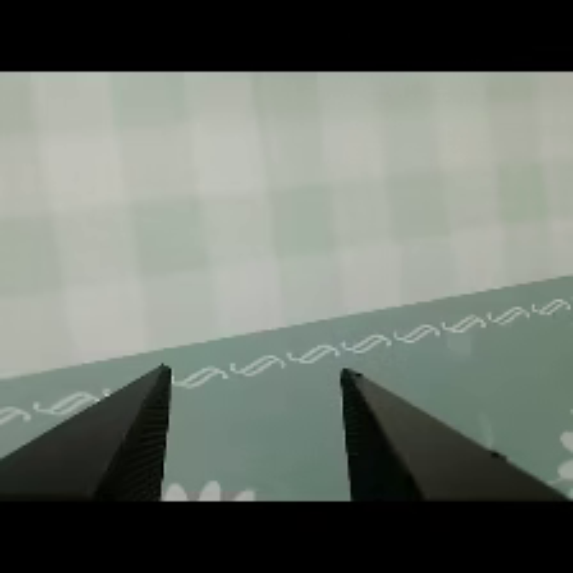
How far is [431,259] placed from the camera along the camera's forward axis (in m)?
0.38

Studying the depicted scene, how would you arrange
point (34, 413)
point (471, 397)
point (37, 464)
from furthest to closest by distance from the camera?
point (471, 397)
point (34, 413)
point (37, 464)

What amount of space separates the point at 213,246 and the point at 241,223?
2.1cm

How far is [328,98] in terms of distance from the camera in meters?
0.36

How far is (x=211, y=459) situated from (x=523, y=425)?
0.21 m

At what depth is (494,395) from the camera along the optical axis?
1.294 ft

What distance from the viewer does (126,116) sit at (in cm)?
31.9

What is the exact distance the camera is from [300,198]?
1.154 feet

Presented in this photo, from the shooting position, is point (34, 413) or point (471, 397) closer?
point (34, 413)

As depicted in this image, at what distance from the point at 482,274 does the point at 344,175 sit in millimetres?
113

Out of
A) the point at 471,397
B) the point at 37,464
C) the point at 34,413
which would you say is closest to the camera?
the point at 37,464

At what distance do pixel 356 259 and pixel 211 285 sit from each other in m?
0.09

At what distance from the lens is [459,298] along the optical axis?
1.267ft

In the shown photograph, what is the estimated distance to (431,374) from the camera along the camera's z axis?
38.0 cm

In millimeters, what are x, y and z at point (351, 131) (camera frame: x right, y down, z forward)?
(50, -97, 361)

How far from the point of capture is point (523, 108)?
39.9cm

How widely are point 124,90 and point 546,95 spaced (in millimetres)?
273

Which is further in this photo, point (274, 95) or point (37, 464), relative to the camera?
point (274, 95)

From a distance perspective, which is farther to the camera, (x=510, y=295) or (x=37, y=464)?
(x=510, y=295)

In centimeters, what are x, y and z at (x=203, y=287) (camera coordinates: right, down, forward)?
(-3.4, -0.5, 33.4)

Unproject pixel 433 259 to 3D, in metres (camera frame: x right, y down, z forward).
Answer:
(0.103, -0.023, 0.380)

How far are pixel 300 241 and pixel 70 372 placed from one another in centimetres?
14.4

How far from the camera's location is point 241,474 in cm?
34.1
